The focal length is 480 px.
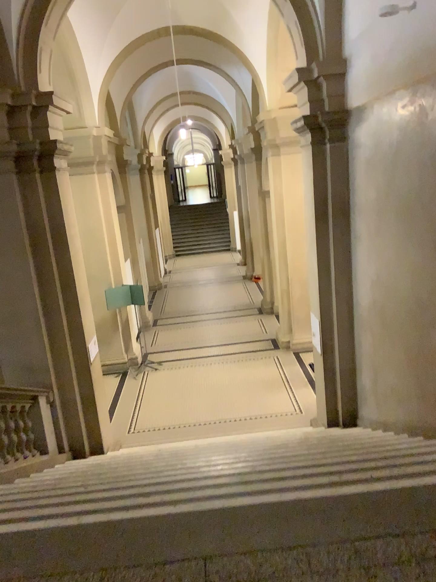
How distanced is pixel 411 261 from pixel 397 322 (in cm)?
64

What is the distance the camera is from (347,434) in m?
4.22

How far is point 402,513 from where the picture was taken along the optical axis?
211 centimetres

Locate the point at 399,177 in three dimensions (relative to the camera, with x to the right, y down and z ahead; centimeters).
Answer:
(148, -87, 393)

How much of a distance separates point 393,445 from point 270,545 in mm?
1697

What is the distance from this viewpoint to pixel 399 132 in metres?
3.81

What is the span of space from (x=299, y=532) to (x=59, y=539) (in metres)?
1.06

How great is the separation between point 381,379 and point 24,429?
3521 millimetres

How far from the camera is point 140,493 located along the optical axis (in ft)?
9.22

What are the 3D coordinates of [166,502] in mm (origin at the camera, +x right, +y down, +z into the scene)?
(-267, 1136, 2521)

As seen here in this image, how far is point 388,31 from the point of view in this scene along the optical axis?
12.5 ft

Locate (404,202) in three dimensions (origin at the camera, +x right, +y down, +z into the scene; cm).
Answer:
(151, -66, 390)

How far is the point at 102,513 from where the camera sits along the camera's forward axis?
2.46m

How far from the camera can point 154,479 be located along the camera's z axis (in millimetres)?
3113

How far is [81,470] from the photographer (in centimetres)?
365

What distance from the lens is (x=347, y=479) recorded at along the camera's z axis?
2484 mm
